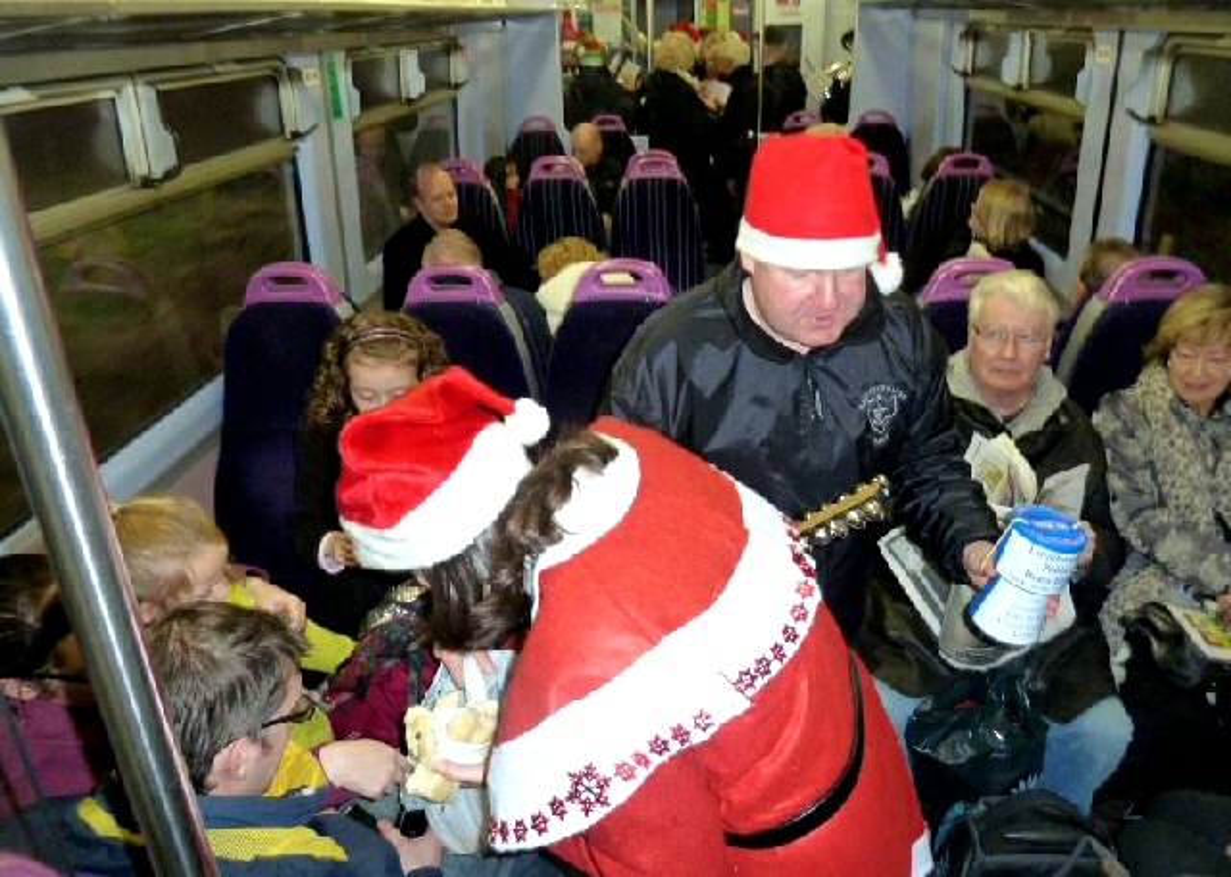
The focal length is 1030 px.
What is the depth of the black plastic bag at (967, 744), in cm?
209.6
